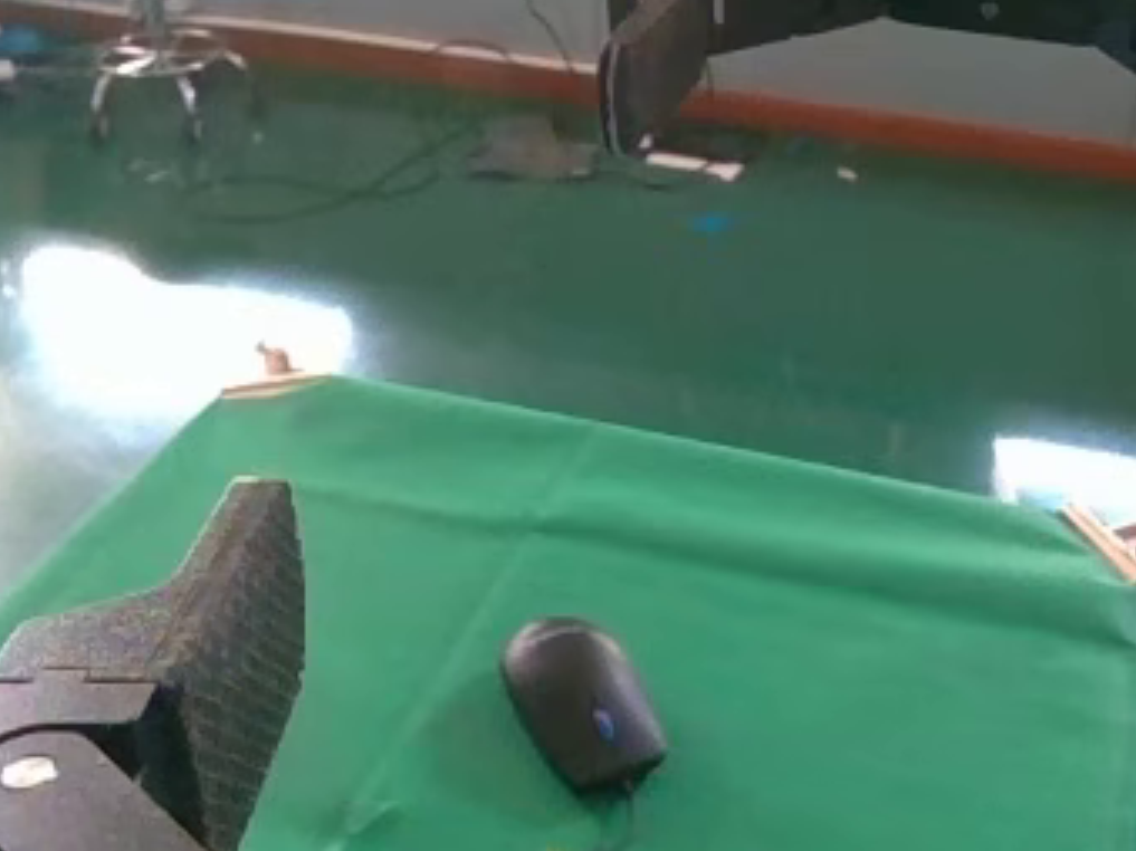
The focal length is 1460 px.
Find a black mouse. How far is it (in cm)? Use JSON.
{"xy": [578, 691], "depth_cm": 69.2}
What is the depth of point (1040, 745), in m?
0.711
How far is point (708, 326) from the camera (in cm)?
251.3
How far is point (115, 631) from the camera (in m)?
0.126
